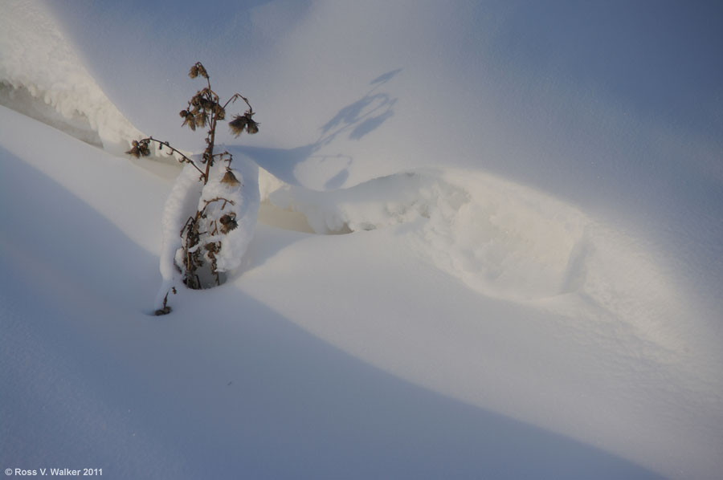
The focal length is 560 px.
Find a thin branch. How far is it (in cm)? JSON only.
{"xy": [177, 152], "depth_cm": 71.5}
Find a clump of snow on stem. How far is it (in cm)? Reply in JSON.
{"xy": [230, 211], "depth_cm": 69.4}
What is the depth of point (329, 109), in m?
0.719
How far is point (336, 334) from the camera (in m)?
0.637
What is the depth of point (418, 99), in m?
0.700
